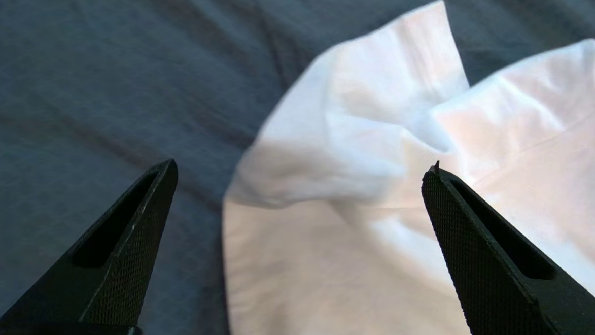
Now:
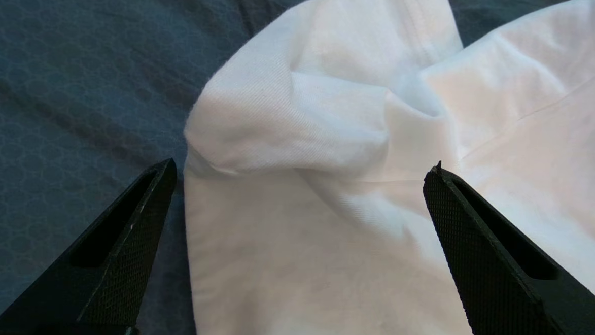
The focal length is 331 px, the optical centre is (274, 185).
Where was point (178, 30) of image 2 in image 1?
[217, 71]
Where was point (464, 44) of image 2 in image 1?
[470, 85]
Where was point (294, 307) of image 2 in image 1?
[319, 320]
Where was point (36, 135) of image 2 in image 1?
[95, 164]
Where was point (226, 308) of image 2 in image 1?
[260, 319]
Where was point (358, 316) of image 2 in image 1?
[376, 329]
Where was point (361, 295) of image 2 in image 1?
[379, 310]
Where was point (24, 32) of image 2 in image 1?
[88, 74]
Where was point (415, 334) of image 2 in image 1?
out of view
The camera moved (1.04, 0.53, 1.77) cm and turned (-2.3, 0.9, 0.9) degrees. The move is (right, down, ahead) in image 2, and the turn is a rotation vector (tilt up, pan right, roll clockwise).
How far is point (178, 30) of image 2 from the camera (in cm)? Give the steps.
Match in image 1: (217, 71)
Lens distortion: small
With the camera's turn undone = (217, 71) rotated by (2.3, -0.9, -0.9) degrees = (209, 57)
Disparity in x = 209 - 178 = 31 px
Pixels from centre = 209 - 274 = -65 px
Depth = (focal length * move right - pixels from centre * move ahead) / disparity = (331 * 1.04 - (-65) * 1.77) / 31 = (344.24 - (-115.05)) / 31 = 459.29 / 31 = 14.8 cm
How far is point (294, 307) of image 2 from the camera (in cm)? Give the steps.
Match in image 1: (319, 320)
Lens distortion: small
With the camera's turn undone = (319, 320) rotated by (2.3, -0.9, -0.9) degrees = (315, 304)
Disparity in x = 315 - 294 = 21 px
Pixels from centre = 315 - 274 = 41 px
Depth = (focal length * move right - pixels from centre * move ahead) / disparity = (331 * 1.04 - 41 * 1.77) / 21 = (344.24 - 72.57) / 21 = 271.67 / 21 = 12.9 cm
